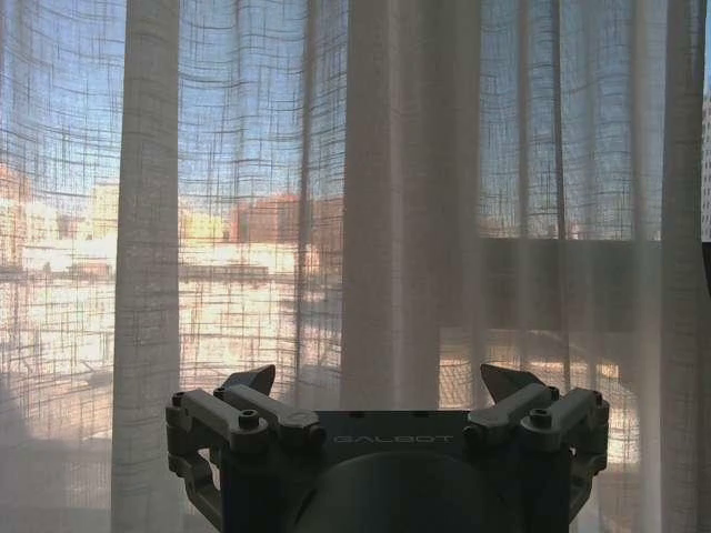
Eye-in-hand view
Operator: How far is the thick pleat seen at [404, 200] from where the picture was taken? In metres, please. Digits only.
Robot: 2.18
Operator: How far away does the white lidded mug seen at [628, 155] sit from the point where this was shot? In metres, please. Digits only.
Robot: not in frame
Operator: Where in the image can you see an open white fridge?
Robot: not in the image
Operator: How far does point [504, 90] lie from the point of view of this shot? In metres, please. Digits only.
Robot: 2.30
